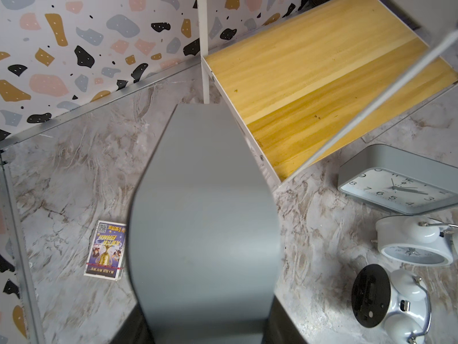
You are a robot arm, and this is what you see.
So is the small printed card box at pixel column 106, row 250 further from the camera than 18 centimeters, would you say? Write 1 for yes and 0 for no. 1
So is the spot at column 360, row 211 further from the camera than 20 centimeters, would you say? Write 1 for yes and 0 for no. 1
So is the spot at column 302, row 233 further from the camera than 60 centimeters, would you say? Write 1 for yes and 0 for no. 0
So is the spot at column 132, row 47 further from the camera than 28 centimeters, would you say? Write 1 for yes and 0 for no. 1
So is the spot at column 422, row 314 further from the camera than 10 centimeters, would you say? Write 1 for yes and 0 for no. 1
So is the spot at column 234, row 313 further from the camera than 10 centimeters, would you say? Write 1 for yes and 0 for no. 0
